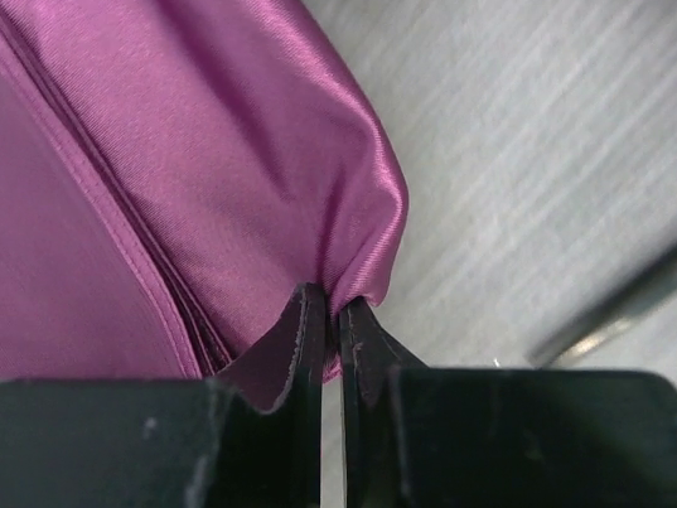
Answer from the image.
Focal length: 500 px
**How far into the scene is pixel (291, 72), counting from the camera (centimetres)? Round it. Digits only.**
13

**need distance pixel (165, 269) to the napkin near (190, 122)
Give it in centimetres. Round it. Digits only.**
4

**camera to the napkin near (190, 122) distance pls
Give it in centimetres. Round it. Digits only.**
14

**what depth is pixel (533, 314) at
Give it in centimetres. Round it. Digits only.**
15

